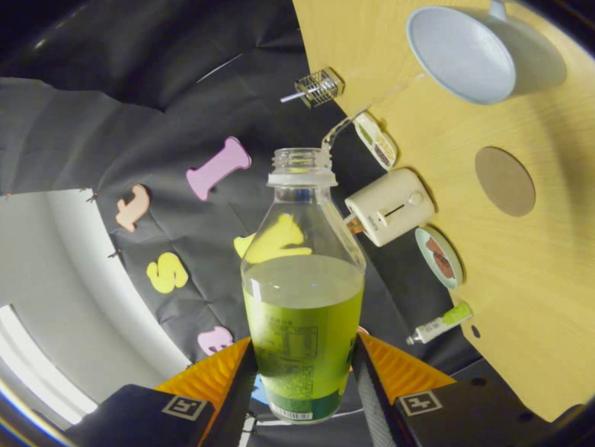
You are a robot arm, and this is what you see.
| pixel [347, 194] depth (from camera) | 790 mm |
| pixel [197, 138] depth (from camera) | 868 mm |
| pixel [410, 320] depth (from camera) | 774 mm |
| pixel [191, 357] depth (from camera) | 998 mm |
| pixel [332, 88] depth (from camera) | 576 mm |
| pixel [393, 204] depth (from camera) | 525 mm |
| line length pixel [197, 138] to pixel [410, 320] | 1147 mm |
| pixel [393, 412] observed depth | 55 mm |
